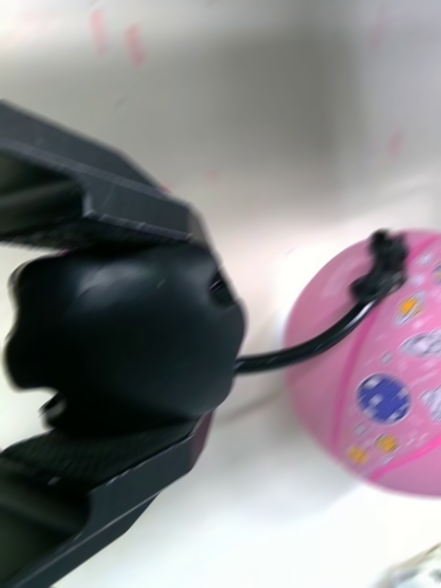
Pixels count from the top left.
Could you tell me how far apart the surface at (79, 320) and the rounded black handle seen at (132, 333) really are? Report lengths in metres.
0.009 m
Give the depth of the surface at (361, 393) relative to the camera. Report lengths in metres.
0.199 m
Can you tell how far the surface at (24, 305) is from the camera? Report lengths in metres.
0.067 m
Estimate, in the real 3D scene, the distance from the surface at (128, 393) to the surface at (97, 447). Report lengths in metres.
0.011 m
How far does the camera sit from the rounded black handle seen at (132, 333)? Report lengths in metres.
0.069 m
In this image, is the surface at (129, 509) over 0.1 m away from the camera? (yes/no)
no
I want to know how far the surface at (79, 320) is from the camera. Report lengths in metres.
0.066 m
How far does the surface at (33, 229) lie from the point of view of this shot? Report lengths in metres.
0.064 m
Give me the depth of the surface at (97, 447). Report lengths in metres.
0.069 m
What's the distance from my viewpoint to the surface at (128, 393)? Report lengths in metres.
0.070 m
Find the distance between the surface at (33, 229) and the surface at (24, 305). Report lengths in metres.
0.014 m
